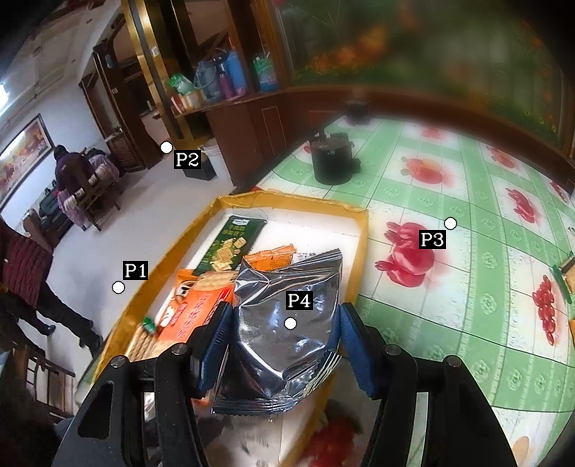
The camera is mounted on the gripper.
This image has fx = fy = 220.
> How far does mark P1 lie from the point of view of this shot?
It's roughly 135.8 cm from the lens.
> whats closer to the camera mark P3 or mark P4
Looks like mark P4.
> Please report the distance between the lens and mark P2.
Around 324.8 cm.
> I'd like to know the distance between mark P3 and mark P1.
Straight line: 192.2 cm.
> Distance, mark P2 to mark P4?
It's about 419.7 cm.
